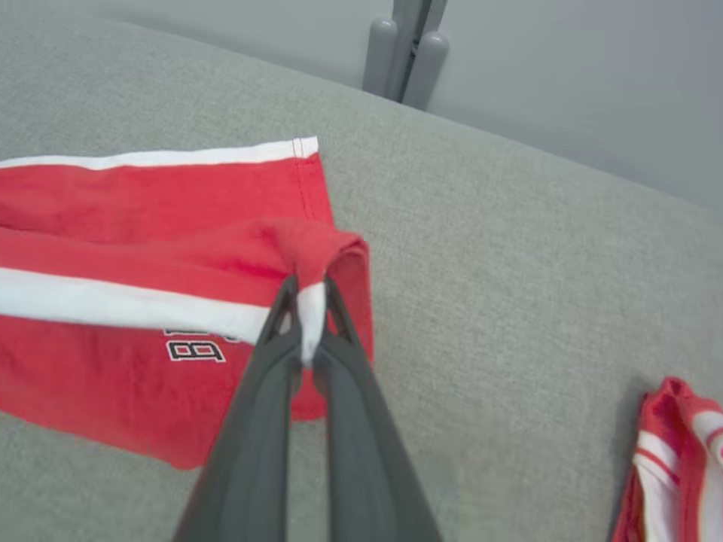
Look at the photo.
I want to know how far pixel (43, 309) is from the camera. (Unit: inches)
The depth is 5.2 in.

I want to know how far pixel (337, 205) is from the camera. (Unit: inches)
The depth is 9.4 in.

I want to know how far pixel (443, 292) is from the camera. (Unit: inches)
The depth is 8.9 in.

